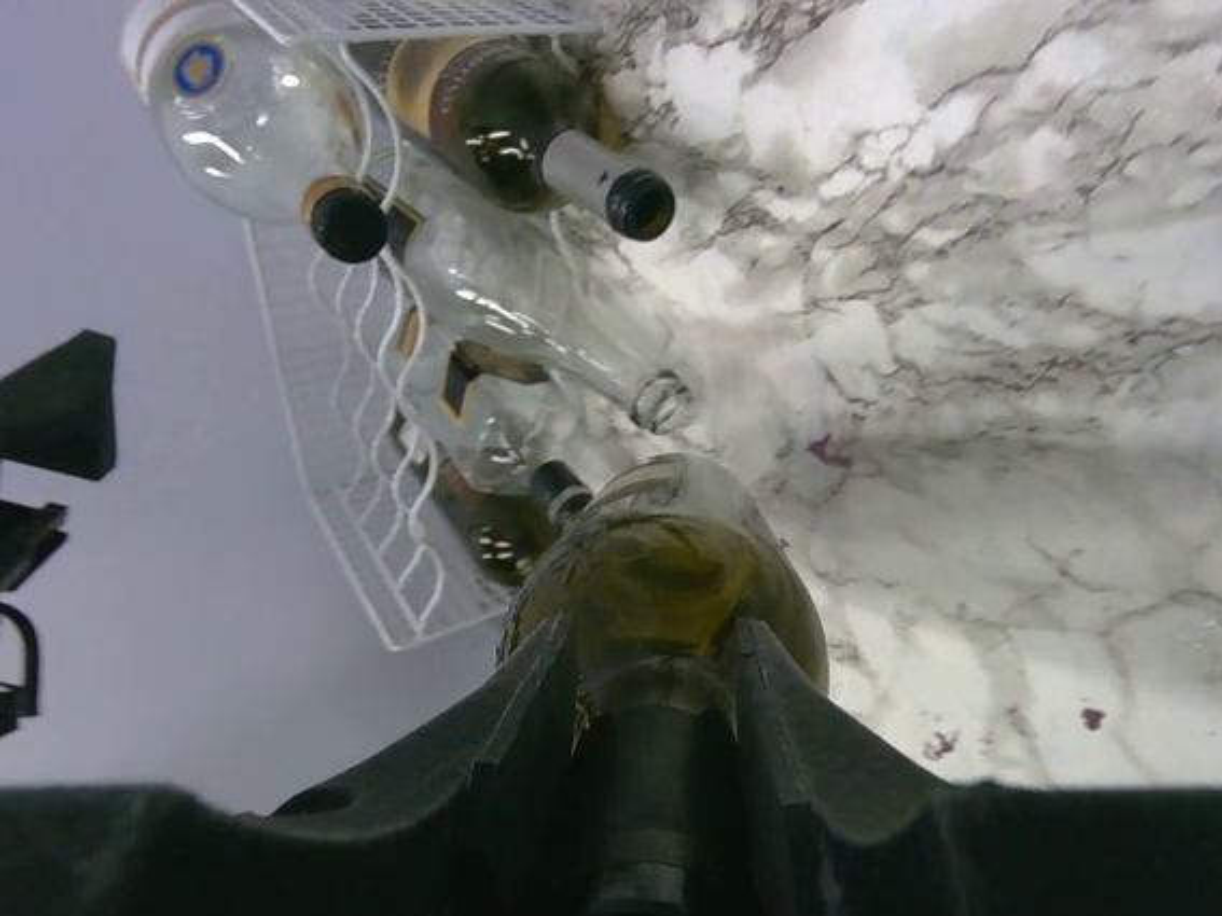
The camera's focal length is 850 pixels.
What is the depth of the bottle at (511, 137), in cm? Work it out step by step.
Physical span ≈ 7.3 cm
Endpoints: (471, 184), (570, 71)
Apparent span = √((570 - 471)² + (184 - 71)²) = 150 px
Depth = focal length × physical span / apparent span = 850 × 7.3 / 150 = 41.4 cm
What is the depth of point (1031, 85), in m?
0.242
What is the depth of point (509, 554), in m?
0.579
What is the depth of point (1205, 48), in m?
0.203
